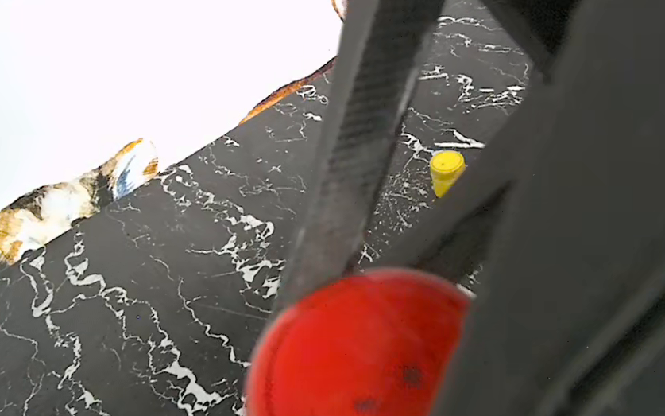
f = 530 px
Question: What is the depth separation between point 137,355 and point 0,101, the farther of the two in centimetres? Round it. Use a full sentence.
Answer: From the viewpoint, point 0,101 is farther than point 137,355 by approximately 12 cm.

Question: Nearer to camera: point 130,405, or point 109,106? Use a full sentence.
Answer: Between point 109,106 and point 130,405, the nearer to the camera turns out to be point 130,405.

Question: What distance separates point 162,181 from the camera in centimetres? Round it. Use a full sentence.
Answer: Point 162,181 has a depth from the camera of 66 cm.

